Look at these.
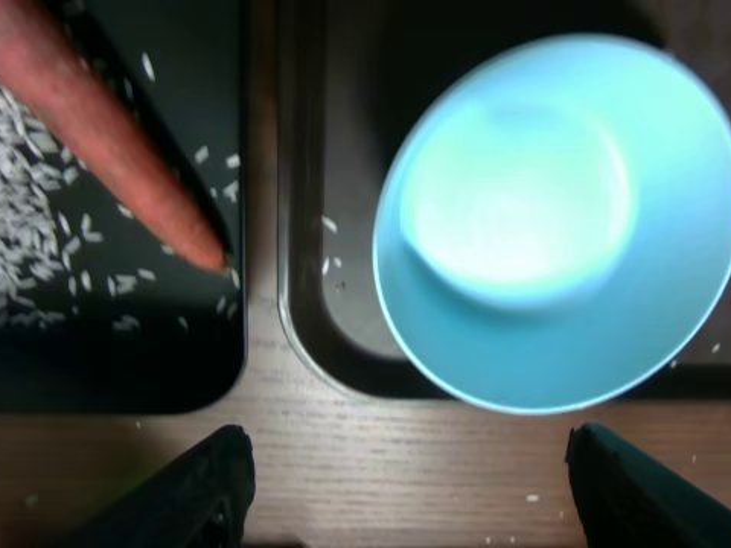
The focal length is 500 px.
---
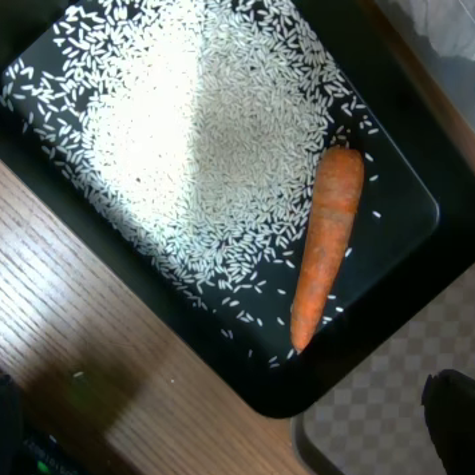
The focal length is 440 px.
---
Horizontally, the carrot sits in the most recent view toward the right.
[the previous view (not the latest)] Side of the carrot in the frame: left.
